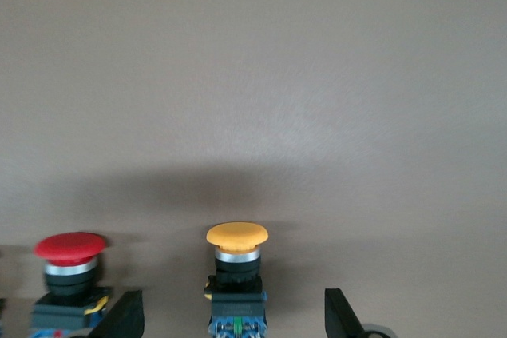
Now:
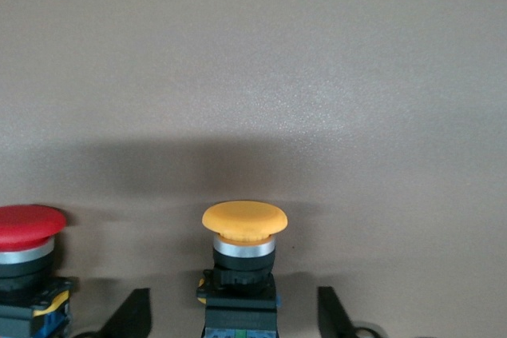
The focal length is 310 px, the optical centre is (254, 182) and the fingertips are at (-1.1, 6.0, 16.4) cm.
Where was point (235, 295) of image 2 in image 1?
[233, 291]
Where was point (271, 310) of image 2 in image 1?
[259, 301]
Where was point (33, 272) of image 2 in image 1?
[82, 281]
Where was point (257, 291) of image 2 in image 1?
[248, 287]
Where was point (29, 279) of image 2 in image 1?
[79, 287]
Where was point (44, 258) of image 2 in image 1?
[89, 272]
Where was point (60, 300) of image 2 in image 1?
[102, 302]
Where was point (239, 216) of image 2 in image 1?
[233, 233]
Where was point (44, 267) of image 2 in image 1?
[90, 278]
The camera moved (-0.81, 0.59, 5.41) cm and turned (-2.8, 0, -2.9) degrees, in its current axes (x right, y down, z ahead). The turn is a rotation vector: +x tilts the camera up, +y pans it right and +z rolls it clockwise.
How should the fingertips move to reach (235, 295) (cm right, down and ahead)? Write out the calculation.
Match in image 1: (233, 291)
Lens distortion: small
Without the rotation = (233, 291) rotated by (2.8, 0, 2.9) degrees = (228, 273)
Parallax in y = 273 - 295 = -22 px
Pixels from centre = 273 - 182 = 91 px
Depth = (focal length * move down - pixels from centre * move ahead) / parallax = (310 * 0.59 - 91 * 5.41) / (-22) = (182.9 - 492.31) / (-22) = -309.41 / (-22) = 14.1 cm
Right of the camera = (x - centre x) * depth / focal length = (235 - 254) * 14.1 / 310 = -0.9 cm
Down from the camera = (y - centre y) * depth / focal length = (295 - 182) * 14.1 / 310 = 5.1 cm
From the fingertips = (right, down, depth) - fingertips = (-0.9, 5.1, 14.1) - (-1.1, 6.0, 16.4) = (0.2, -0.9, -2.3) cm
Would the fingertips close on that exact spot? maybe
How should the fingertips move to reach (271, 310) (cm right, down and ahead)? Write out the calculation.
Match in image 1: (259, 301)
Lens distortion: small
Without the rotation = (259, 301) rotated by (2.8, 0, 2.9) degrees = (253, 284)
Parallax in y = 284 - 310 = -26 px
Pixels from centre = 284 - 182 = 102 px
Depth = (focal length * move down - pixels from centre * move ahead) / parallax = (310 * 0.59 - 102 * 5.41) / (-26) = (182.9 - 551.82) / (-26) = -368.92 / (-26) = 14.2 cm
Right of the camera = (x - centre x) * depth / focal length = (271 - 254) * 14.2 / 310 = 0.8 cm
Down from the camera = (y - centre y) * depth / focal length = (310 - 182) * 14.2 / 310 = 5.9 cm
From the fingertips = (right, down, depth) - fingertips = (0.8, 5.9, 14.2) - (-1.1, 6.0, 16.4) = (1.9, -0.1, -2.2) cm
Would the fingertips close on that exact spot? yes
